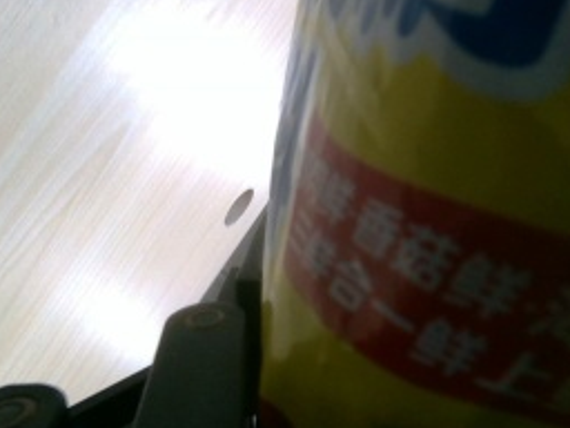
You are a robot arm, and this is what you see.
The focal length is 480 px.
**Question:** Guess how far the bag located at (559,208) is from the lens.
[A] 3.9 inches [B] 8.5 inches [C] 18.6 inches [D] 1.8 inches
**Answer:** [D] 1.8 inches

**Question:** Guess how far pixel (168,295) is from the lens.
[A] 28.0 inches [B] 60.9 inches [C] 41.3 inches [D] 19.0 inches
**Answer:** [D] 19.0 inches

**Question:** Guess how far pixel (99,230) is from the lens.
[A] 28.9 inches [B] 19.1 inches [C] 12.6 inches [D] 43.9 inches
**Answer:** [C] 12.6 inches

